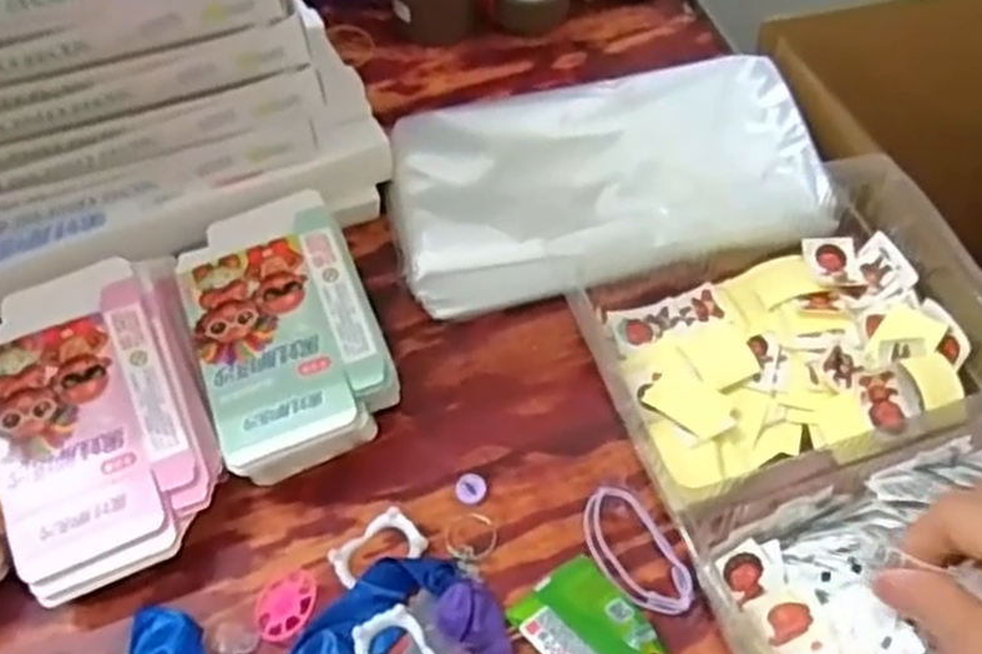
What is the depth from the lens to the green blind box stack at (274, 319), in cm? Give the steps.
Opposite edges: (233, 217), (328, 461)
Real span parallel to the image plane ≈ 13.7 cm
Span in pixels = √((328 − 233)² + (461 − 217)²) = 262 px
Focal length ≈ 950 px
Depth = focal length × real span ÷ span in pixels = 950 × 13.7 ÷ 262 = 49.7 cm
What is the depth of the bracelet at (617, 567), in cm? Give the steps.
Opposite edges: (593, 491), (683, 615)
Real span parallel to the image plane ≈ 7.2 cm
Span in pixels = √((683 − 593)² + (615 − 491)²) = 153 px
Depth = focal length × real span ÷ span in pixels = 950 × 7.2 ÷ 153 = 44.7 cm
